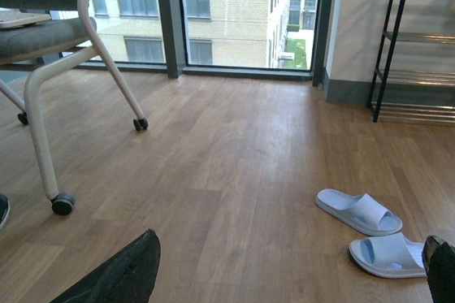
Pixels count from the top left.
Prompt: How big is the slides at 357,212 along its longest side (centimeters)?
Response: ~22.5cm.

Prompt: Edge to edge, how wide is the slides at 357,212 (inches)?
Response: ~3.8in.

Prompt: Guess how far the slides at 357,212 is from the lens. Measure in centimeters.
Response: ~81.9cm.

